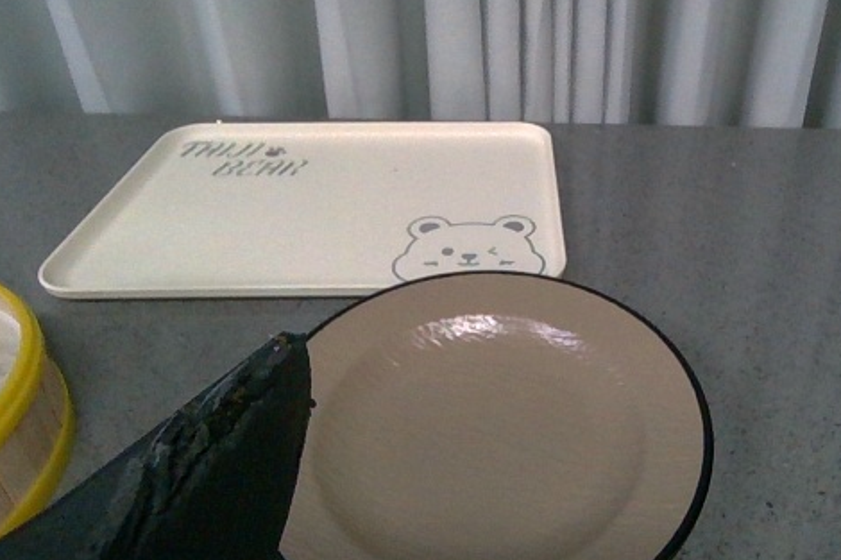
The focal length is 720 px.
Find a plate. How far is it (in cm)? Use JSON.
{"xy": [271, 206], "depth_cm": 60.4}
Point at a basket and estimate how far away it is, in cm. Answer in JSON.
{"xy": [9, 460], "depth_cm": 32.9}
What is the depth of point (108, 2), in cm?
71.4
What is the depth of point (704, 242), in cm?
56.5
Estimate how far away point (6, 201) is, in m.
0.612
